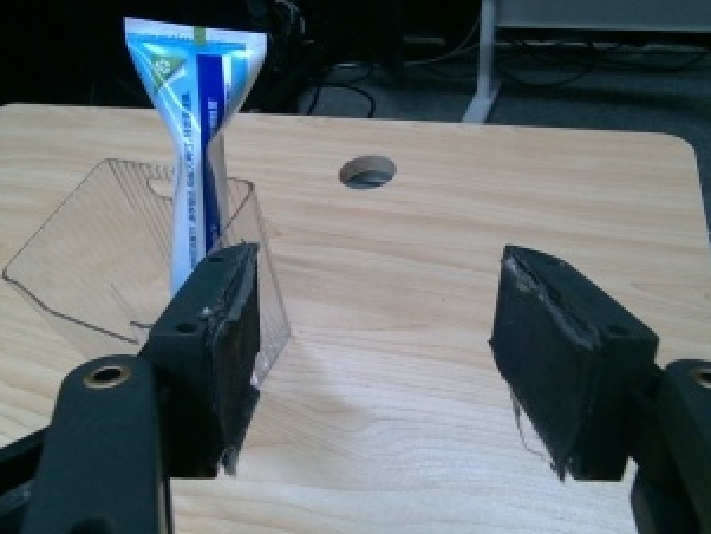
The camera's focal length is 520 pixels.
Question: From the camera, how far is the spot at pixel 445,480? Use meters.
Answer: It's about 0.257 m away.

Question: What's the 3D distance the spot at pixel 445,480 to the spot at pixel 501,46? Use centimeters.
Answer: They're about 194.0 cm apart.

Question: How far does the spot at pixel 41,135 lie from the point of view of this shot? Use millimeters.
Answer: Its depth is about 589 mm.

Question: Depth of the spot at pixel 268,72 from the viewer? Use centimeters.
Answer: That's 169.4 cm.

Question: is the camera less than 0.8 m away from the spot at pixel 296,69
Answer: No.

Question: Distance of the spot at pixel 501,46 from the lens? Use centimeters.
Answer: Its depth is about 189.5 cm.

